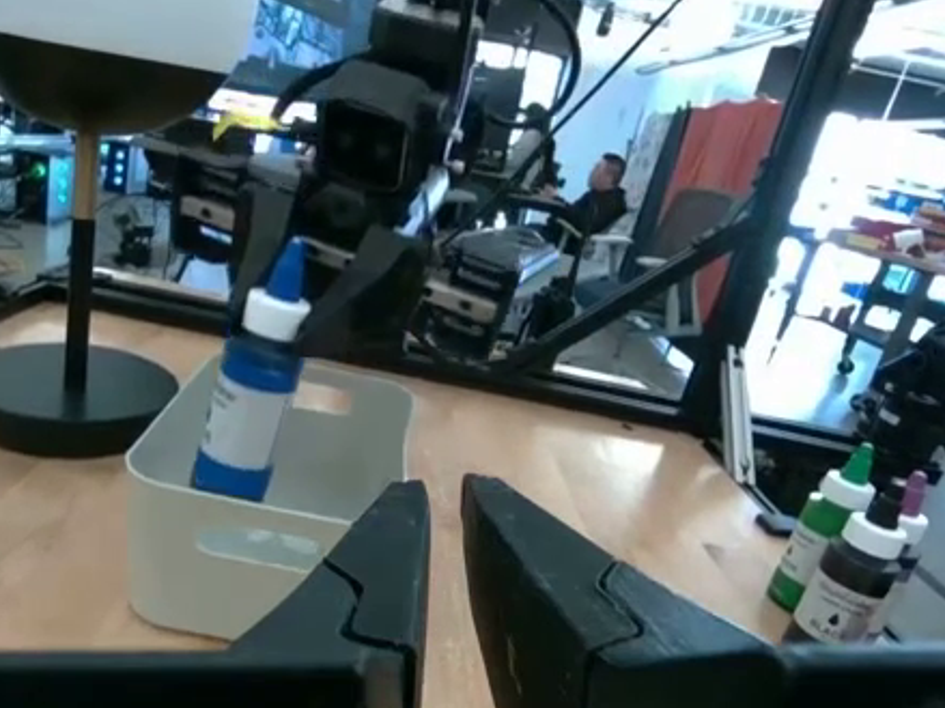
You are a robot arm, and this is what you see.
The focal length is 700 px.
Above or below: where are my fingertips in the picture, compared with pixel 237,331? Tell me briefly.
The fingertips appear below pixel 237,331 in the picture.
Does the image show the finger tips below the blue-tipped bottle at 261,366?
Yes.
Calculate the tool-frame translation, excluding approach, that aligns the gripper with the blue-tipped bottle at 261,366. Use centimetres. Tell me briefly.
It's 5.7 cm left and 4.0 cm down.
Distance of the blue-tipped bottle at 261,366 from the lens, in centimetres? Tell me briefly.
28.8 cm from the camera.
